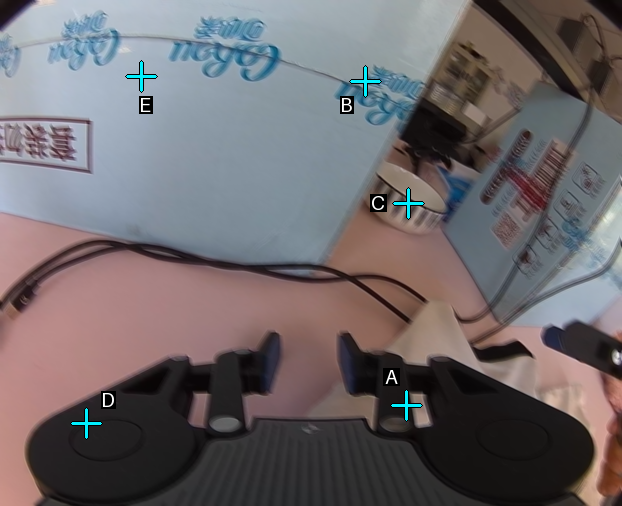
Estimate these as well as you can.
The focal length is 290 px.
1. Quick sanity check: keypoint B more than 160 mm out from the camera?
Nope.
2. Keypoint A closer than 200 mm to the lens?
Yep.
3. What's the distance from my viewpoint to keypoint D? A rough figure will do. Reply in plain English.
Looking through the camera, keypoint D is about 49 mm away.
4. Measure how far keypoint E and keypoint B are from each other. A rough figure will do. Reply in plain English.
The distance separating keypoint E and keypoint B is roughly 112 mm.
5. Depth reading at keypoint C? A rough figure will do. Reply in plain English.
The picture puts keypoint C at a depth of 290 mm.
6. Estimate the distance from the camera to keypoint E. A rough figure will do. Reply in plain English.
The distance from the camera to keypoint E is 103 mm.
